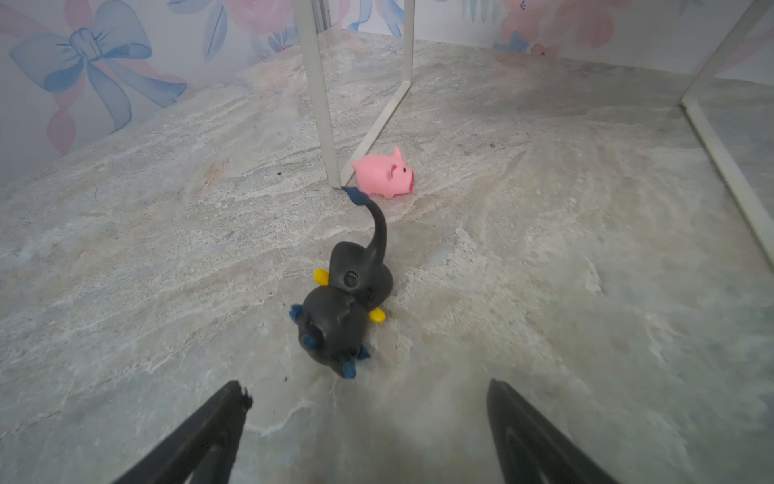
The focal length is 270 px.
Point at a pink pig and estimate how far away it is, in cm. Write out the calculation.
Position in the image: (383, 172)
Edges: (357, 183), (408, 167)
Size in pixels = sqrt((408 - 357)^2 + (183 - 167)^2) = 53 px
True size ≈ 4.2 cm
Distance from the camera = focal length * true size / size in pixels = 270 * 4.2 / 53 = 21.4 cm
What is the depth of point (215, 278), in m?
0.190
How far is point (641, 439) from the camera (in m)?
0.116
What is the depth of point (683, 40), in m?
0.308
